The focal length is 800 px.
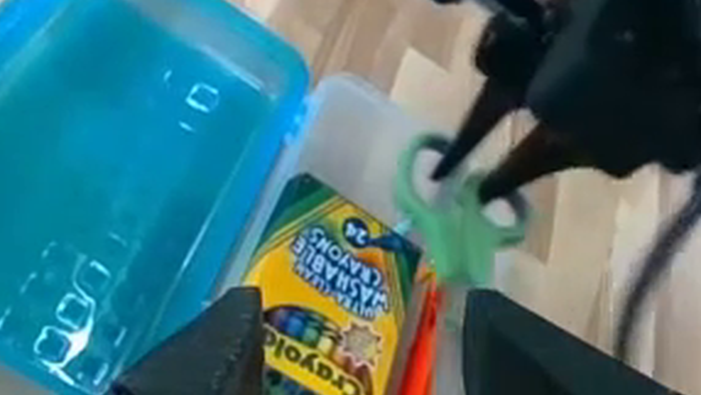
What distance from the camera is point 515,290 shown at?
0.47 metres

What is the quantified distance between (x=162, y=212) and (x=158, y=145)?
0.116 feet

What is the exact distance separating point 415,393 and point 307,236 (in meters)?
0.09

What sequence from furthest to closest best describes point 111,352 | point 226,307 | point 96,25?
1. point 96,25
2. point 111,352
3. point 226,307

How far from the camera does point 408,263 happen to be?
1.232 ft

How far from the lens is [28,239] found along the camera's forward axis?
12.83 inches

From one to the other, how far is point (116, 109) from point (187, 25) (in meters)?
0.07

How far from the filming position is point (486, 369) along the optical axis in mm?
95

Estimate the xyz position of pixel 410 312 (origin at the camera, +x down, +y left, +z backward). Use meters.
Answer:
(0.058, -0.029, -0.400)

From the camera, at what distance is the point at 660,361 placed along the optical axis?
1.648 ft

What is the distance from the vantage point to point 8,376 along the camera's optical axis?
30.0 centimetres

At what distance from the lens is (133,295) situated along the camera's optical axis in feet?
1.11

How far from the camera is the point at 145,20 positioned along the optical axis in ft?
1.35

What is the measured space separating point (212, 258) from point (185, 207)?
30mm

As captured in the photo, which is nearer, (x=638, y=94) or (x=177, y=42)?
(x=638, y=94)

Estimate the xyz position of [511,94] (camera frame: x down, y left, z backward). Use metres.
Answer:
(-0.039, -0.061, -0.309)

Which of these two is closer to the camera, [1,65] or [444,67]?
[1,65]
